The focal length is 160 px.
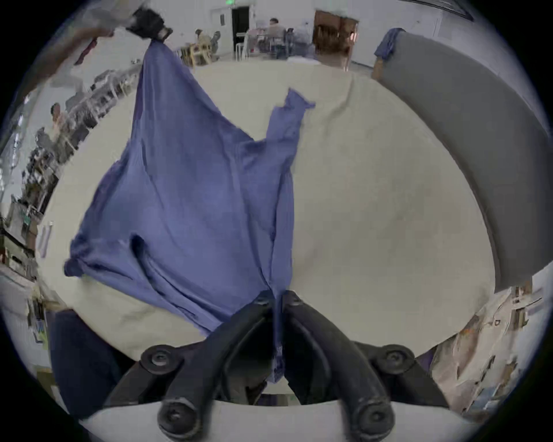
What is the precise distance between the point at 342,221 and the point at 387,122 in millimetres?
460

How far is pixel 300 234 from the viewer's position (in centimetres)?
23.3

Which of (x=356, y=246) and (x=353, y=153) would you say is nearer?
(x=356, y=246)

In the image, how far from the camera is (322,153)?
0.988ft

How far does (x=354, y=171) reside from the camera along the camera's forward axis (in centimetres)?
28.6

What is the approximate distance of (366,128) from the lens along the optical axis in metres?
0.363

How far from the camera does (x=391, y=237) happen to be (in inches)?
9.30

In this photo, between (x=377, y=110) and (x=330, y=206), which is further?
(x=377, y=110)

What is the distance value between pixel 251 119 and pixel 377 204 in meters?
0.341

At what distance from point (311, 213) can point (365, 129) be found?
32.4 centimetres

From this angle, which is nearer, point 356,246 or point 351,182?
point 356,246

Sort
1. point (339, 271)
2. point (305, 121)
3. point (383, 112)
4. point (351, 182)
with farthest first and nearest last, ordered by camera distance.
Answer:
point (383, 112)
point (305, 121)
point (351, 182)
point (339, 271)

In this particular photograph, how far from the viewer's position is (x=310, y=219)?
0.793 ft

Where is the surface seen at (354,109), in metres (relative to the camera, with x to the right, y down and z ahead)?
(0.255, -0.367, 0.416)

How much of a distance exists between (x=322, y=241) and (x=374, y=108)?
0.584 metres

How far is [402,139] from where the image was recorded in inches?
14.35

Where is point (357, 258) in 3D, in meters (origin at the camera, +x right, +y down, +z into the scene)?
(0.121, 0.056, 0.223)

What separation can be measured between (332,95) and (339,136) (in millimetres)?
292

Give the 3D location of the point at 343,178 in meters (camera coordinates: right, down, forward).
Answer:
(0.122, -0.078, 0.276)

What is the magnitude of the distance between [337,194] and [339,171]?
5.5 cm

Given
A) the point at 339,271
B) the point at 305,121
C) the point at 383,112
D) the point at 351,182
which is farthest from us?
the point at 383,112

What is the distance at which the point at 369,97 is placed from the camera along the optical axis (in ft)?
1.672

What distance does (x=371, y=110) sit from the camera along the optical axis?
43.4cm
